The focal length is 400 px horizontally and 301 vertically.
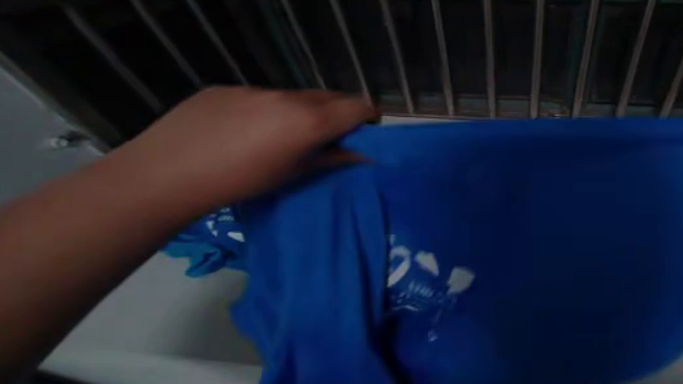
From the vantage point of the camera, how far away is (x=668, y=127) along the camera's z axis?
0.23m

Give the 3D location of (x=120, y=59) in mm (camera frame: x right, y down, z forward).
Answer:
(-308, -268, 761)

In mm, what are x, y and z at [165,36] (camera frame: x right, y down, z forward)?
(-273, -343, 806)

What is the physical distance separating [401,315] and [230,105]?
345mm

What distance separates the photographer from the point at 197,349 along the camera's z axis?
37.02 inches

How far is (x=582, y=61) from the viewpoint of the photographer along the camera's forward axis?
698mm

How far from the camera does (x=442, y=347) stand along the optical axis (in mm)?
456

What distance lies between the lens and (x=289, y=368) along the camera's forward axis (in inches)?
17.38

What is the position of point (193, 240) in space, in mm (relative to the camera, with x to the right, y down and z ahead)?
(-200, 89, 772)

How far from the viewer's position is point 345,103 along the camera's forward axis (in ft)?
0.91

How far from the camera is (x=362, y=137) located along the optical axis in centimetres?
30.8

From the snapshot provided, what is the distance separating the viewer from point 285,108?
0.889ft

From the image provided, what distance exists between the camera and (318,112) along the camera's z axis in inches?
10.75
